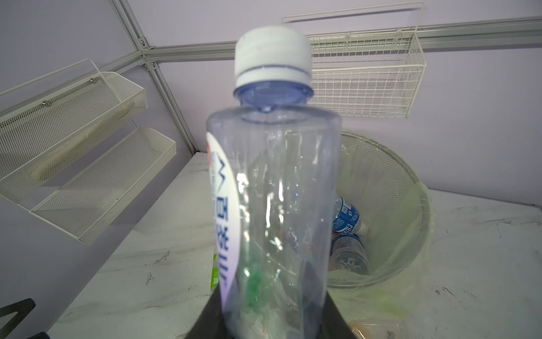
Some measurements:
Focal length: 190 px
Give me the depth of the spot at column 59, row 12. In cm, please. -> ~43.7cm.
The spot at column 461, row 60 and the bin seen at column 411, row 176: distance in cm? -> ~28.6cm.
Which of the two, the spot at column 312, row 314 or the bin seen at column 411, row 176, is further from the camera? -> The bin seen at column 411, row 176.
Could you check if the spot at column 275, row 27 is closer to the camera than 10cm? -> Yep.
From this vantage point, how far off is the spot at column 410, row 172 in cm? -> ~28.4cm.
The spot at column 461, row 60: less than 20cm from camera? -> Nope.
